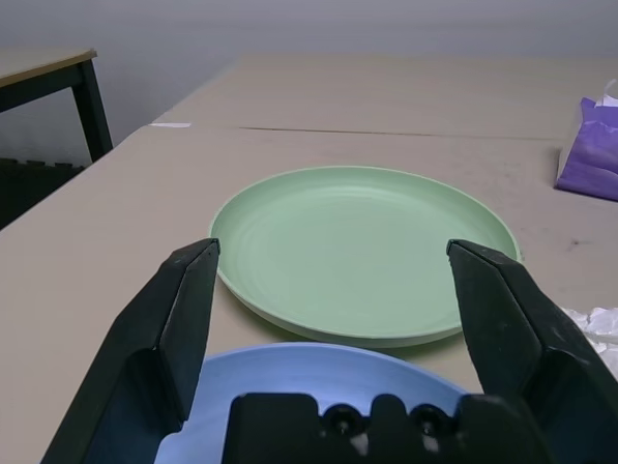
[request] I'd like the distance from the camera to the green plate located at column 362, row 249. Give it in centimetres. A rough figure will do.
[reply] 27 cm
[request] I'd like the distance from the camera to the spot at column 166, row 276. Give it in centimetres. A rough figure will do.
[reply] 10 cm
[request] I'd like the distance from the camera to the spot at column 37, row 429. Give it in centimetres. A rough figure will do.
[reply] 16 cm
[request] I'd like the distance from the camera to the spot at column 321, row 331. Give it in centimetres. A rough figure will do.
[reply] 19 cm
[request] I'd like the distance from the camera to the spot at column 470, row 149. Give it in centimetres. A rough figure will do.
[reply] 45 cm
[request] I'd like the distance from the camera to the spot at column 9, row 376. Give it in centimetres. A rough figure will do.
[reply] 18 cm
